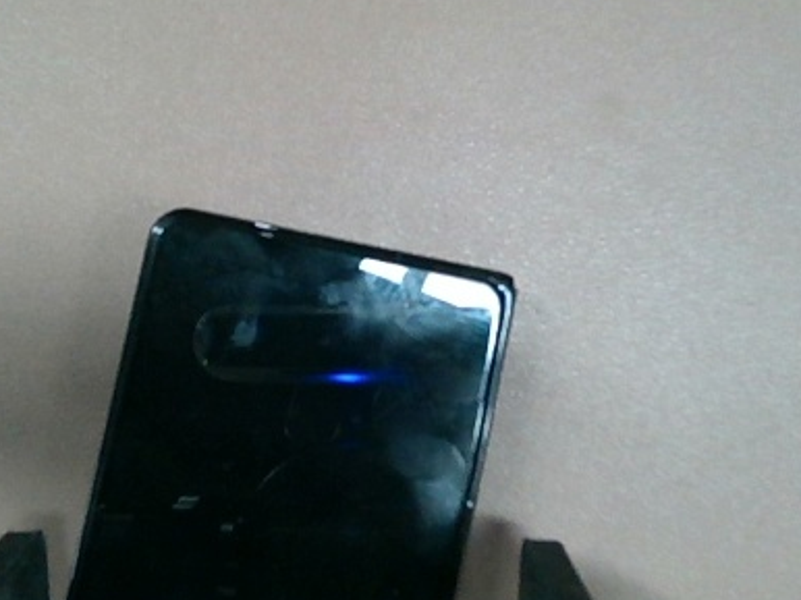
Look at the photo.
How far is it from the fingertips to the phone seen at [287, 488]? 2.5 cm
